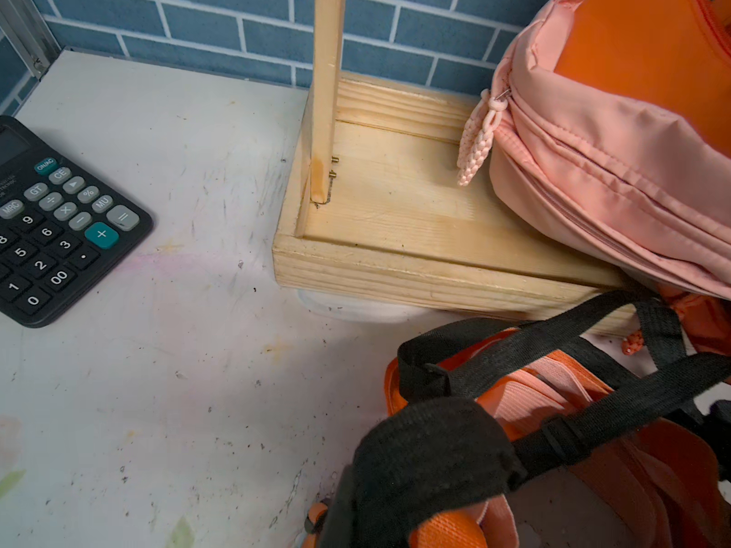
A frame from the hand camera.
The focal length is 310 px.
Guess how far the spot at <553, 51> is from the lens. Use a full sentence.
From the lens, the spot at <553, 51> is about 249mm away.
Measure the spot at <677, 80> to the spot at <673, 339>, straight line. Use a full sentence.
The real-world distance between the spot at <677, 80> and the spot at <673, 339> is approximately 194mm.
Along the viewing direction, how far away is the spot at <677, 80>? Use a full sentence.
In camera coordinates, the spot at <677, 80> has a depth of 258mm.
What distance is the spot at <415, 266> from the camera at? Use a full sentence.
Measured from the camera, the spot at <415, 266> is 245mm away.
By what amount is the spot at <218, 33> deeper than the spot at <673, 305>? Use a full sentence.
The offset in depth of the spot at <218, 33> relative to the spot at <673, 305> is 143mm.
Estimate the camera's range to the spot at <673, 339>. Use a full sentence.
The image puts the spot at <673, 339> at a depth of 245mm.
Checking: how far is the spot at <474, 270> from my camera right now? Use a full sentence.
The camera sees the spot at <474, 270> at a depth of 251mm.
